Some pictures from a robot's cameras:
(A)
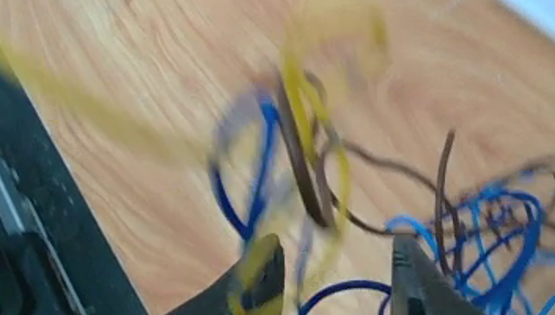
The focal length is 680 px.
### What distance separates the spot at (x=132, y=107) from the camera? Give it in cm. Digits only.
40.1

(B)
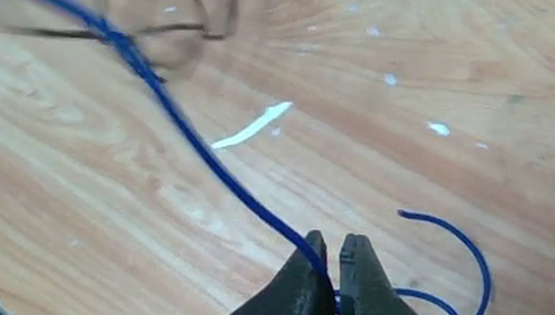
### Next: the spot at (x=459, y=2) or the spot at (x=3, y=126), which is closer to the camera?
spot at (x=459, y=2)

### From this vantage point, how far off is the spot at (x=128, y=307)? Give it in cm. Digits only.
25.4

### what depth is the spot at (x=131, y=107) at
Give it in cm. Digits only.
28.5

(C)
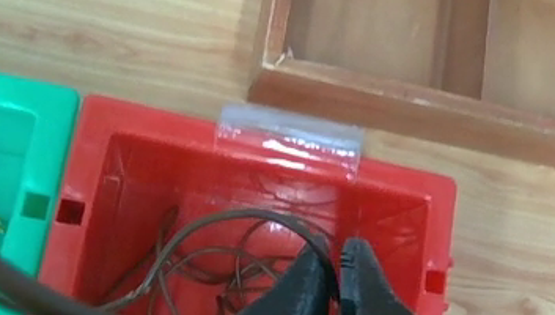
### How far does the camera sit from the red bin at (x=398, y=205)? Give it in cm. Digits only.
22.3

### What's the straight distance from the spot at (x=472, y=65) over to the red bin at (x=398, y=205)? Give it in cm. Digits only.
8.7

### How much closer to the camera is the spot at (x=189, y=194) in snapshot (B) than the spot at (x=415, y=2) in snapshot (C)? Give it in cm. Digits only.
5.6

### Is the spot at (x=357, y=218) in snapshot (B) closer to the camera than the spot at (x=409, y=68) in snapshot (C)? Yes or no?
yes

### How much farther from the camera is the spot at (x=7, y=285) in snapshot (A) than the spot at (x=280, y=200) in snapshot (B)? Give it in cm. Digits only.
13.7

